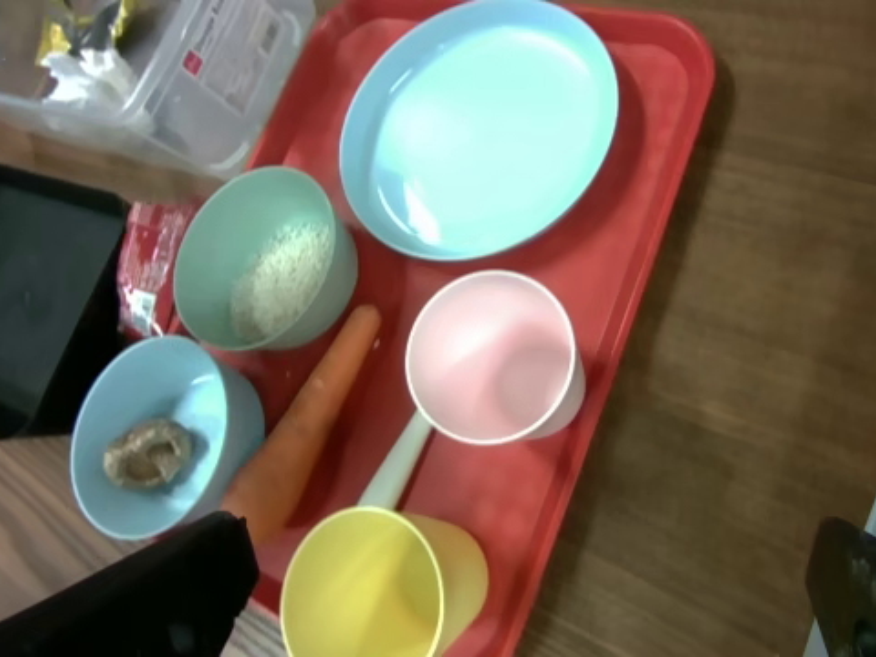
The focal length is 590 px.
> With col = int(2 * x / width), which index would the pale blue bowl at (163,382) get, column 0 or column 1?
column 0
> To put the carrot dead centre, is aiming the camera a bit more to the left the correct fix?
yes
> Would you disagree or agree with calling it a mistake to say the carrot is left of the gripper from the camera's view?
disagree
